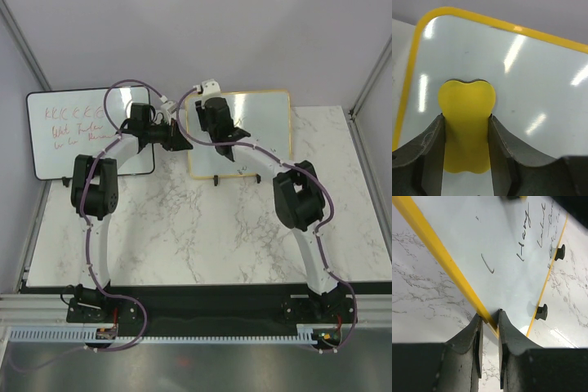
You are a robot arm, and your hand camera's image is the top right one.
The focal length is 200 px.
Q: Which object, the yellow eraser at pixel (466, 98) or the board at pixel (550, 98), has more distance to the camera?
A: board
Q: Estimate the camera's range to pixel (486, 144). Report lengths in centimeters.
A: 14.5
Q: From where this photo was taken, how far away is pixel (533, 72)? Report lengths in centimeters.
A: 15.7
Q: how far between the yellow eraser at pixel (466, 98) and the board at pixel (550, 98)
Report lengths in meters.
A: 0.071
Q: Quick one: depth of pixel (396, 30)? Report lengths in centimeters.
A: 33.4
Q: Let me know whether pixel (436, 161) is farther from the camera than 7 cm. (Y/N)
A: Y
